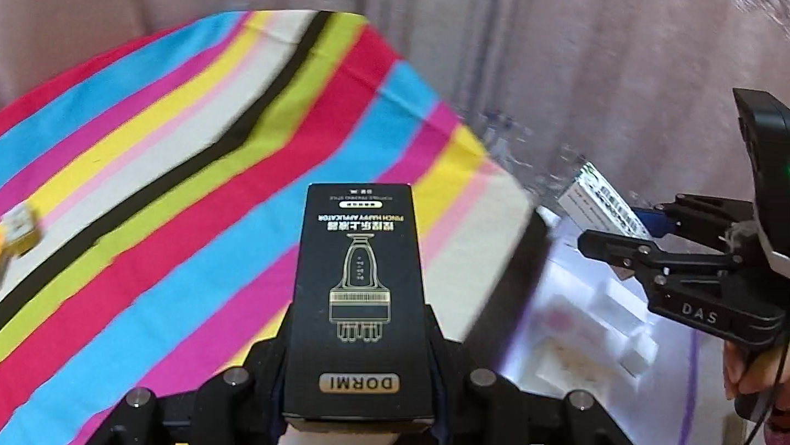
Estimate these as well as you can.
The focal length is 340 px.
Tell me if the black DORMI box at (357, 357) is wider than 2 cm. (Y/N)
Y

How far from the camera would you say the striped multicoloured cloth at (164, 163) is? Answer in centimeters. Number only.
38.6

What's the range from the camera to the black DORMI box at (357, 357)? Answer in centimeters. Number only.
8.4

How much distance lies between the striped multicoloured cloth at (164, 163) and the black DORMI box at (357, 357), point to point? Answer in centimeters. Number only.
41.4

